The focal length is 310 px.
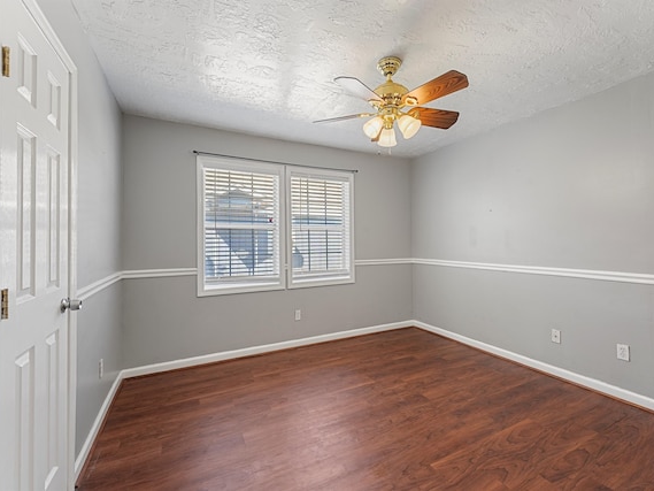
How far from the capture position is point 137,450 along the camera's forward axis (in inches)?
73.9

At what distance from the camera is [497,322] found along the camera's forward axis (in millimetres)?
3293

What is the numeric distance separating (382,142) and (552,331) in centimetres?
238

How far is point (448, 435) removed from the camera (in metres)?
1.95

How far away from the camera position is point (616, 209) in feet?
7.74

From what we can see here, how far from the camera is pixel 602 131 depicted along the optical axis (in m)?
2.44

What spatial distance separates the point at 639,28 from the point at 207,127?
11.1 feet

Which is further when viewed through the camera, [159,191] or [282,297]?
[282,297]

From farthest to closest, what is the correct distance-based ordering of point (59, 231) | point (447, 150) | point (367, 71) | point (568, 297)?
point (447, 150) > point (568, 297) > point (367, 71) > point (59, 231)

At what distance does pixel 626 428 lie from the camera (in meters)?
1.97

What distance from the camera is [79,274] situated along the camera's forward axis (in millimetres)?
1699

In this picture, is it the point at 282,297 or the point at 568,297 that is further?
the point at 282,297

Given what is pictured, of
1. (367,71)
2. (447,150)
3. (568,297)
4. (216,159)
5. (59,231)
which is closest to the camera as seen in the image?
(59,231)

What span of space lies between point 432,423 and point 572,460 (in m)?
0.77

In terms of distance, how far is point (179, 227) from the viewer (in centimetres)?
311

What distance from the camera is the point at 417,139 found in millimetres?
3639

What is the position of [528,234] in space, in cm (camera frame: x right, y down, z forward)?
(202, -12, 300)

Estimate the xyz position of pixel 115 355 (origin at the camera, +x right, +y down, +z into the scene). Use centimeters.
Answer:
(-174, 91, 260)

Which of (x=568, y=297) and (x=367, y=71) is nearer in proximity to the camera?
(x=367, y=71)

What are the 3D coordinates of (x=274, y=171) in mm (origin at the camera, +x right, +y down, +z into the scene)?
(-604, -852, 3573)

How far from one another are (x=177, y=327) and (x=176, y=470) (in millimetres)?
1576

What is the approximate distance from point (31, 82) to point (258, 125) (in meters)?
2.18

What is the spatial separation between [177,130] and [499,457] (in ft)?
12.1
